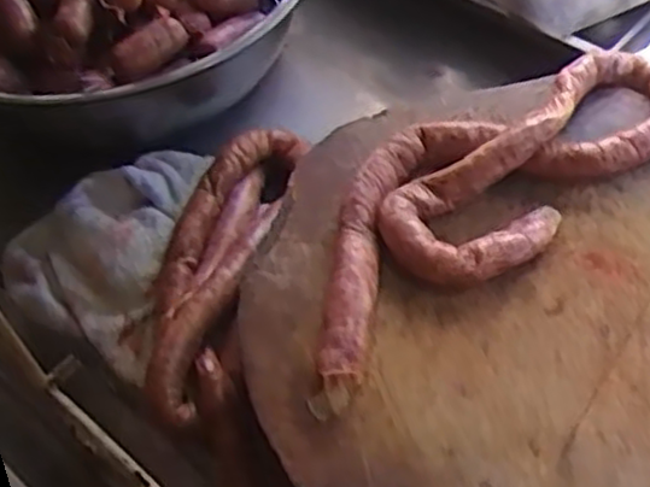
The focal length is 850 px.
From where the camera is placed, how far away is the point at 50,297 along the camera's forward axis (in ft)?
2.129

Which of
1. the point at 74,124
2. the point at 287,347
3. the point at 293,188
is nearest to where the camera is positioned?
the point at 287,347

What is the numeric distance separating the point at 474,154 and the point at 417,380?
161 mm

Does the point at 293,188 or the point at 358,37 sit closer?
the point at 293,188

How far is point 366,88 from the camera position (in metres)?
0.820

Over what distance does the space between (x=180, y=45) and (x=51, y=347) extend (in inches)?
24.91

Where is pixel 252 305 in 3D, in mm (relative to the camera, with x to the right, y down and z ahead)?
(-45, 39, 542)

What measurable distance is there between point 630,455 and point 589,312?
8.9 cm

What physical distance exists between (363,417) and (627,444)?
5.74 inches

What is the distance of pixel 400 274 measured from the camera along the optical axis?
55.0 cm

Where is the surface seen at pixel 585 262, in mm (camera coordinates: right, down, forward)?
(167, 12, 539)

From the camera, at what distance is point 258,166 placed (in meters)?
0.700

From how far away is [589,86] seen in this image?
614 millimetres

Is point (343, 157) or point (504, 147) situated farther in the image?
point (343, 157)

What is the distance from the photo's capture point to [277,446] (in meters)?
0.484

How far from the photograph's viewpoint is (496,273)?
52.4cm

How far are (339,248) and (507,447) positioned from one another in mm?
159

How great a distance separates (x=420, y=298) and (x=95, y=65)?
32.4 centimetres

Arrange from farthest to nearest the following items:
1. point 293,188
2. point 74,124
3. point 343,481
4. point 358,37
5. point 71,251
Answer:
1. point 358,37
2. point 74,124
3. point 71,251
4. point 293,188
5. point 343,481

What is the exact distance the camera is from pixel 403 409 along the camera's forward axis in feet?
1.580

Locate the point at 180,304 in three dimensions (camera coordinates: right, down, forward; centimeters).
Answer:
(-9.9, 4.2, 59.3)

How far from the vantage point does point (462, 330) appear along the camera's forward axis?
20.26 inches

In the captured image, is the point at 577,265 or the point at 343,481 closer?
the point at 343,481
